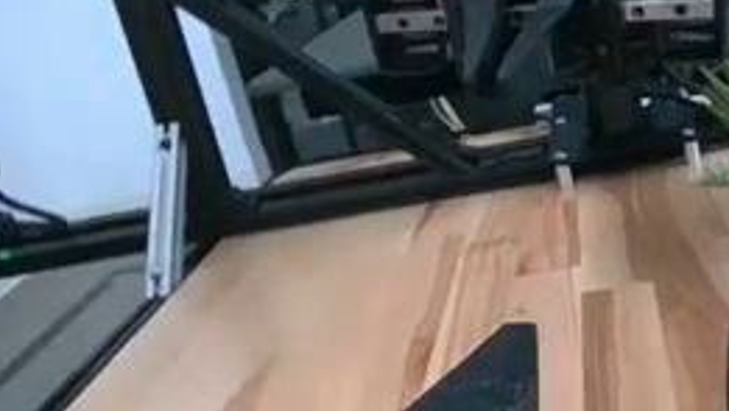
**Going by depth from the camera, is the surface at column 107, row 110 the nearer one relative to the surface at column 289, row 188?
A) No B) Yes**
A

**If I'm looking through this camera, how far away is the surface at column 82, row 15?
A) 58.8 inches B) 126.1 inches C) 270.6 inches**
B

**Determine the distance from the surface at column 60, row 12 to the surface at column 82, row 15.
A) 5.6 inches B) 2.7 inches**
B

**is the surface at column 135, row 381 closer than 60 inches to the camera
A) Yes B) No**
A

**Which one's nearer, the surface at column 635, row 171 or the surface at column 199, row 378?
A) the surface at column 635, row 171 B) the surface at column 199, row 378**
B

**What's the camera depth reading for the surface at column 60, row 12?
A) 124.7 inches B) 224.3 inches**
A

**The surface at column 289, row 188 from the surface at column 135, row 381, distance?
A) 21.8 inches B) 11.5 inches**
B

